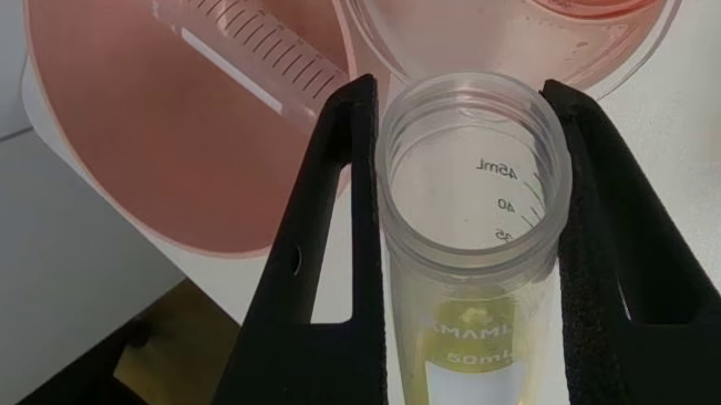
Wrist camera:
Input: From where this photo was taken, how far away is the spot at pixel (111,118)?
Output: 0.305 meters.
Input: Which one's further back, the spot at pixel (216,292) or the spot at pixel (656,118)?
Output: The spot at pixel (216,292).
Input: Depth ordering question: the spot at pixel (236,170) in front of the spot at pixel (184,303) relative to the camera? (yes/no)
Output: Yes.
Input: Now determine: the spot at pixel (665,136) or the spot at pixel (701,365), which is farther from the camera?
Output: The spot at pixel (665,136).
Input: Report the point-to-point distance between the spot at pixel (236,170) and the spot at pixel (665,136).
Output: 0.173 meters.
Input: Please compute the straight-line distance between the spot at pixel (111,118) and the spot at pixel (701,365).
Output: 0.275 meters.
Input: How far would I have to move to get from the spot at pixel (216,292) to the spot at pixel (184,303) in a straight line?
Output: 1.453 meters.
